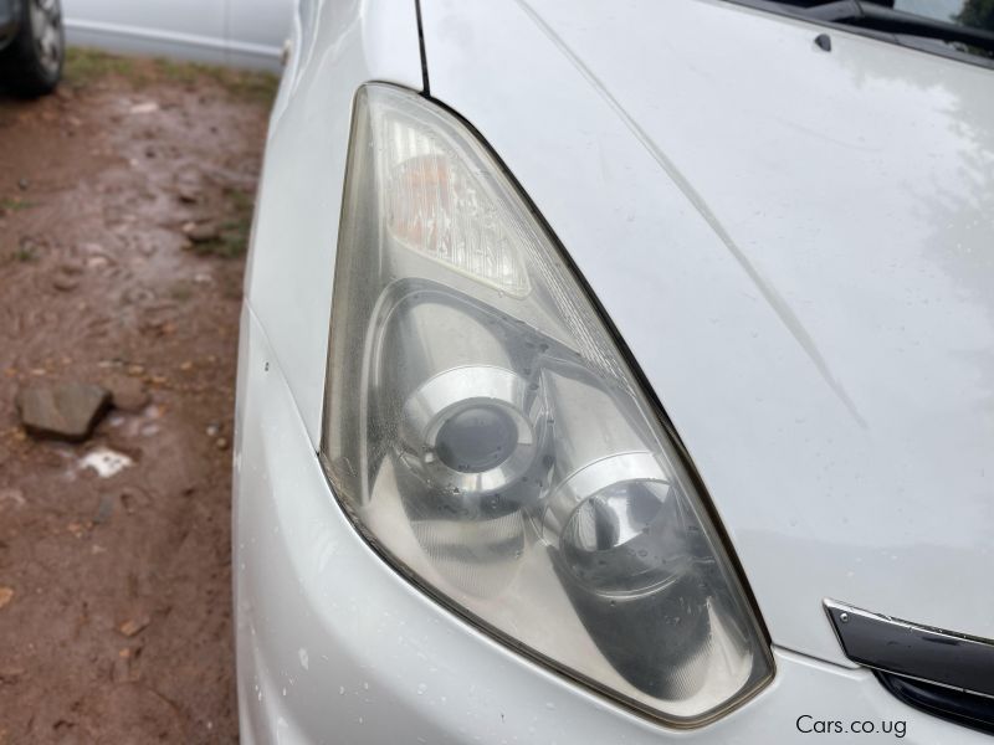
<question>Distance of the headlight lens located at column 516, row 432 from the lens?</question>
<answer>approx. 108.4 cm</answer>
